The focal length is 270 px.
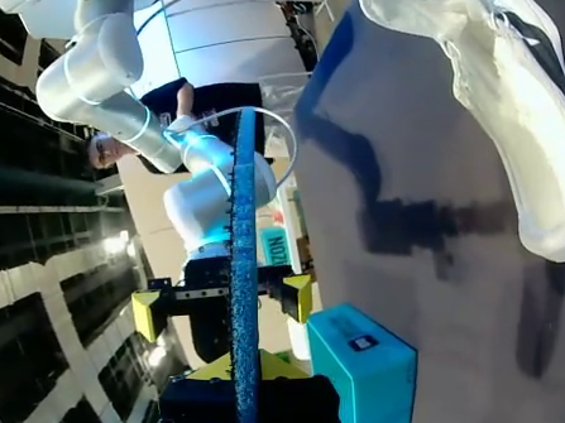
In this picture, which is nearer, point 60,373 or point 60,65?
point 60,65

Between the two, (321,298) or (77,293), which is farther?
(77,293)

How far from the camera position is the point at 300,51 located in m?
2.237

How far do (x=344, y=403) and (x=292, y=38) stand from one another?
9.066 ft

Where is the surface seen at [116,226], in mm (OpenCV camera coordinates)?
(-4205, 278, 5891)

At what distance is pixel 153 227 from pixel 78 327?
4051 millimetres

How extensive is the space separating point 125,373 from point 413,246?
7.071m

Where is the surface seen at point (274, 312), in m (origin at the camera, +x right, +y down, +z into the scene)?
(-0.063, 0.999, 2.519)

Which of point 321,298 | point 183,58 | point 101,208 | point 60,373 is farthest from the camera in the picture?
point 101,208

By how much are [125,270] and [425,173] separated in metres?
7.165

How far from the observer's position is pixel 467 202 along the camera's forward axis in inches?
10.88

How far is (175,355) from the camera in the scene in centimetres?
589.5

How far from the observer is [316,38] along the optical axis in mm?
2032

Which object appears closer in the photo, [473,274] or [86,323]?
[473,274]

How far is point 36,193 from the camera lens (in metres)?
3.488

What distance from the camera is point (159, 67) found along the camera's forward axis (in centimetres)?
152.5

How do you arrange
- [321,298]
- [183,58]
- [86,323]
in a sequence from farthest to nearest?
1. [86,323]
2. [183,58]
3. [321,298]

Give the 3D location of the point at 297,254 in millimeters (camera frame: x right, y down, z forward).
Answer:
(106, 292, 1814)

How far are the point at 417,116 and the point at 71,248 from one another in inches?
238.44

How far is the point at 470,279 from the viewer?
11.00 inches

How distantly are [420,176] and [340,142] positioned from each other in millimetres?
274

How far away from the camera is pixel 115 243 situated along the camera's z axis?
18.777ft

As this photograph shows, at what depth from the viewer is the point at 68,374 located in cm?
312.4
